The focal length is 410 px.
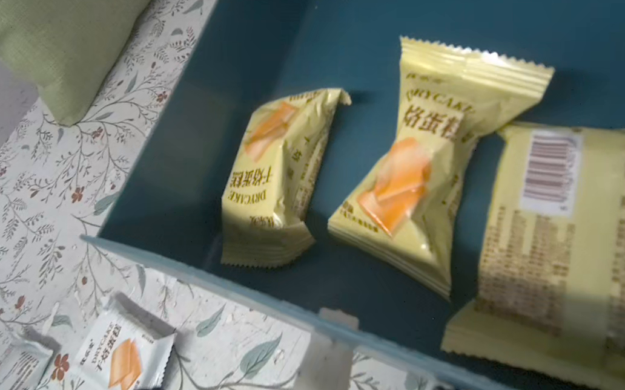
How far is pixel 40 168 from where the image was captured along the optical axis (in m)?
0.466

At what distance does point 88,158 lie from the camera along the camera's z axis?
1.421ft

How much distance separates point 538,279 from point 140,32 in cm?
54.2

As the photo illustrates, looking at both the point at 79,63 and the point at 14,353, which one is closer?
the point at 14,353

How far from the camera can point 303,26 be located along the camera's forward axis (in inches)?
8.95

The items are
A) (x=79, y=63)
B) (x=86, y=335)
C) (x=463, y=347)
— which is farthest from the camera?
(x=79, y=63)

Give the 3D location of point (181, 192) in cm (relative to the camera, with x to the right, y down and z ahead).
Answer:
(-5.9, -0.1, 17.8)

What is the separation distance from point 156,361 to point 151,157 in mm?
155

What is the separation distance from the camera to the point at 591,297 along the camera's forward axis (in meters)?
0.117

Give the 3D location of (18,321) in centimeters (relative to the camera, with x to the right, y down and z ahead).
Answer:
(-26.5, 10.6, 35.6)

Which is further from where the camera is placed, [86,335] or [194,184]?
[86,335]

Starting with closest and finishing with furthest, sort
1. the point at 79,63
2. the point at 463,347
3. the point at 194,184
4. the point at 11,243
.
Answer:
the point at 463,347 < the point at 194,184 < the point at 11,243 < the point at 79,63

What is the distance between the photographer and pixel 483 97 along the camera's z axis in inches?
5.84

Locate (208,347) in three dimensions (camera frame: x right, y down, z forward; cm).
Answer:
(-6.9, 9.3, 26.5)

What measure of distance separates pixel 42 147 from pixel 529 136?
0.540m

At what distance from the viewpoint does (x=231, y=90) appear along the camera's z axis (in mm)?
194

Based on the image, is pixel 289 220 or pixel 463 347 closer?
pixel 463 347

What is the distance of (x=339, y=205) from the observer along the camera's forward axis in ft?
0.584

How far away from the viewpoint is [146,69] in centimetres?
47.0

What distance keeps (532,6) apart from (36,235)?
18.00 inches

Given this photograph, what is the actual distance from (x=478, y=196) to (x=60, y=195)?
16.82 inches

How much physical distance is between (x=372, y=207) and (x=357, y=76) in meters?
0.076

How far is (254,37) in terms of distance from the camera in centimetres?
20.1
